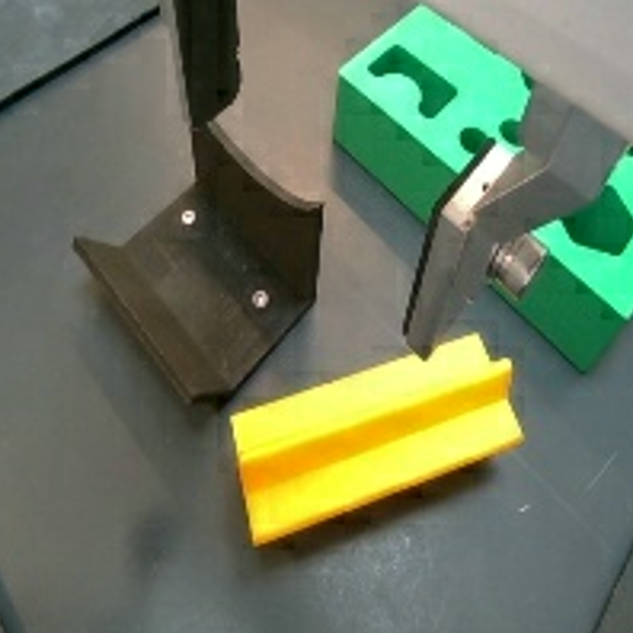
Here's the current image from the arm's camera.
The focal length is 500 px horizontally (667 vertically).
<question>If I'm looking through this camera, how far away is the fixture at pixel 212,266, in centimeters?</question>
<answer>approx. 34.4 cm</answer>
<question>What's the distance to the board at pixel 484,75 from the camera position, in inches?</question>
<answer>approx. 15.1 in</answer>
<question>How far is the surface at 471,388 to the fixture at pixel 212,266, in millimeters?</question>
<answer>approx. 179 mm</answer>
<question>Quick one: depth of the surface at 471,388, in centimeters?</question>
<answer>approx. 27.1 cm</answer>
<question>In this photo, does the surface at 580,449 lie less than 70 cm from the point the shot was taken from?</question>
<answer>yes</answer>
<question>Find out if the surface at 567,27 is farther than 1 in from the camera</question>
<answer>yes</answer>
